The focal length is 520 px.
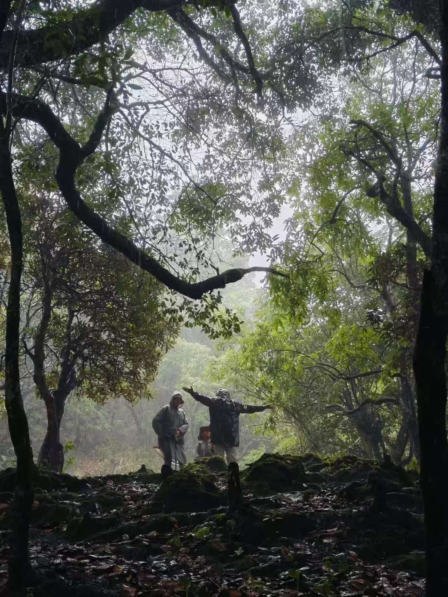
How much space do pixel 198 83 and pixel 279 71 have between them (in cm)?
307

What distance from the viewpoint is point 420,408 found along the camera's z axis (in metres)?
3.37

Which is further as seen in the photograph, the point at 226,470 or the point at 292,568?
the point at 226,470

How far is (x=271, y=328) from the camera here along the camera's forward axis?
15.3 m

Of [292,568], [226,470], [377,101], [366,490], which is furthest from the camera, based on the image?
[377,101]

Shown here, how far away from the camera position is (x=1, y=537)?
4922mm

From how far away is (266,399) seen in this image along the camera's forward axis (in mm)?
17172

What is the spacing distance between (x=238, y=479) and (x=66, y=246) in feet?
22.1

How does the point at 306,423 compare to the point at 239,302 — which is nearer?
the point at 306,423

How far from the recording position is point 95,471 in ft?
108

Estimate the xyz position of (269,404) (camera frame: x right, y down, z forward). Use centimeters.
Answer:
(140, 321, 1591)

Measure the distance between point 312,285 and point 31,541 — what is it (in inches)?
235

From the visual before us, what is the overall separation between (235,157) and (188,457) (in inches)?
1150

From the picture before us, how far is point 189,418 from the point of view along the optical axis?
3644 cm

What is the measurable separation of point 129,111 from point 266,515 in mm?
5689

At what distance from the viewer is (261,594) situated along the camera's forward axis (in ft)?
12.0

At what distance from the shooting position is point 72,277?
1077 cm

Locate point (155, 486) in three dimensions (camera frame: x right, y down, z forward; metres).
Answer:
(-0.98, 2.68, 7.43)

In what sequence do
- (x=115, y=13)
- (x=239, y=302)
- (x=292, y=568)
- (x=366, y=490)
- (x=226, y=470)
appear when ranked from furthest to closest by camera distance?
(x=239, y=302), (x=226, y=470), (x=115, y=13), (x=366, y=490), (x=292, y=568)

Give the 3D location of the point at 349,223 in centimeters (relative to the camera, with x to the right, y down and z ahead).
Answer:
(242, -144, 1006)

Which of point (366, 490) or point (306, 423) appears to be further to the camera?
point (306, 423)

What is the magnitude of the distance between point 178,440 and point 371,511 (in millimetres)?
8573

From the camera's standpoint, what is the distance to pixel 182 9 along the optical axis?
27.1ft
